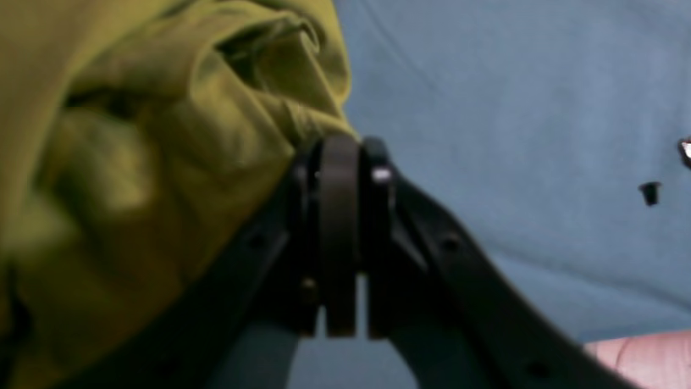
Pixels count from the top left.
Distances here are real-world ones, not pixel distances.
The distance of pixel 182,348 from pixel 433,52 is about 0.263 m.
Relative to the camera, pixel 428,211 sits at a depth of 0.090 m.
Pixel 459,268 lies at a distance from pixel 540,123 of about 0.245 m.
Pixel 182,348 lies at roughly 0.060 m from the camera.
Seen from the camera, pixel 543,168 lies at a depth of 0.282 m.
Between pixel 540,123 and pixel 315,360, the one closer to the camera is pixel 315,360.
Pixel 459,268 is at a depth of 0.076 m.
Pixel 433,52 appears at a camera distance of 0.287 m.
